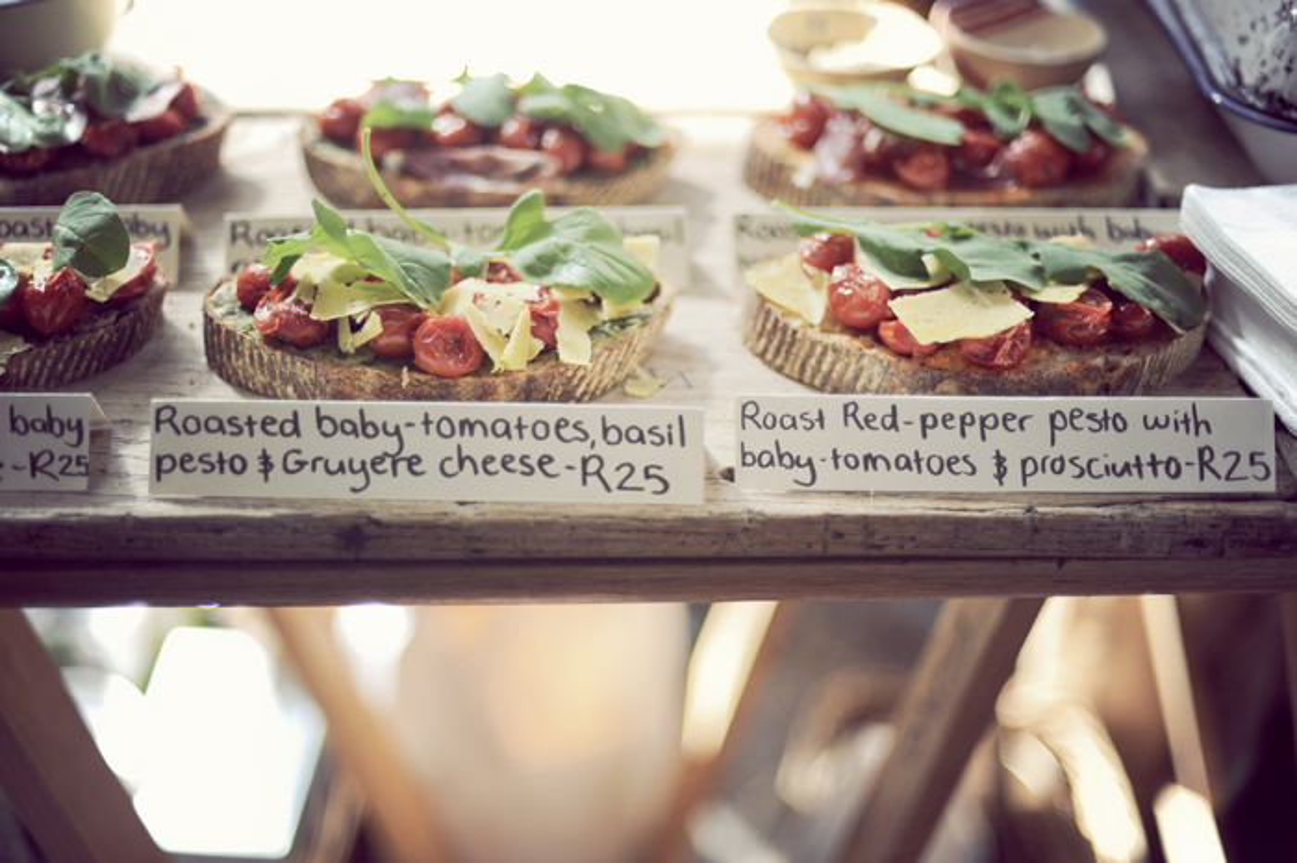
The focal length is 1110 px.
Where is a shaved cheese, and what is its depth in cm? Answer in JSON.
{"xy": [960, 312], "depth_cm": 33.6}
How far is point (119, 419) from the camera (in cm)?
33.3
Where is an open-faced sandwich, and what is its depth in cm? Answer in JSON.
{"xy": [441, 313], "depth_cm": 32.9}
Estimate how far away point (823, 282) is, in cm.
36.4
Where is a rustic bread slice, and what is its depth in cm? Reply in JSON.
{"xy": [406, 376], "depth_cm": 32.8}
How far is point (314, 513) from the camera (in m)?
0.30
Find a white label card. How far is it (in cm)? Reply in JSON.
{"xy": [427, 450], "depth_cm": 30.3}
